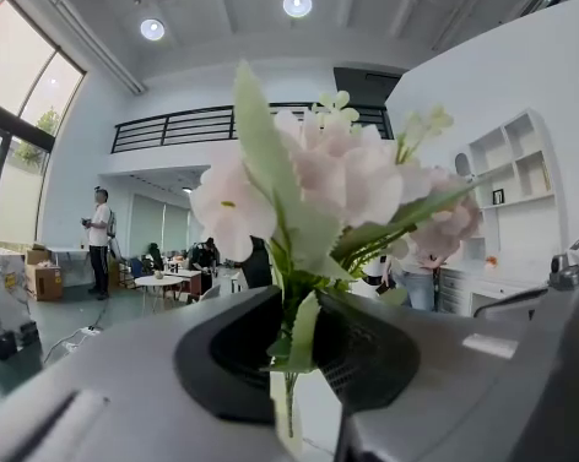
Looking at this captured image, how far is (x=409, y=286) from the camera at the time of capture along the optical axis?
4.241ft

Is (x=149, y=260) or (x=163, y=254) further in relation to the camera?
(x=163, y=254)

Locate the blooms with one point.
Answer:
(328, 180)

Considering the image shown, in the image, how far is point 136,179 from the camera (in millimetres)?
4337

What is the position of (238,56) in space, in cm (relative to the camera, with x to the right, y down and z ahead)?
(-123.0, -404.8, 309.9)

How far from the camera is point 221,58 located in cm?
310.0

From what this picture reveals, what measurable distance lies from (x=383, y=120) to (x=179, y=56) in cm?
539.5

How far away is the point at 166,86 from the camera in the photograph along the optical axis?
3.31 m

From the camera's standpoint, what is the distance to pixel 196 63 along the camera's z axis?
3.10 m

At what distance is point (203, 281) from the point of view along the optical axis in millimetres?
3490

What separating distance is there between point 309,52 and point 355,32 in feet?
5.22

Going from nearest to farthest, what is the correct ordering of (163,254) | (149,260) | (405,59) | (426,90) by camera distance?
(426,90) < (405,59) < (149,260) < (163,254)

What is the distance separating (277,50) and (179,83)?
2609mm

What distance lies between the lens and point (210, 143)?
3.09 metres

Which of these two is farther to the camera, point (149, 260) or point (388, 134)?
point (149, 260)

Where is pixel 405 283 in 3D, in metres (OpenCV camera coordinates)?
(0.897, 0.439, 1.325)

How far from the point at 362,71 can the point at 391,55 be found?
0.89 m

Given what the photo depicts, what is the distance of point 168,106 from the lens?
327.8 cm
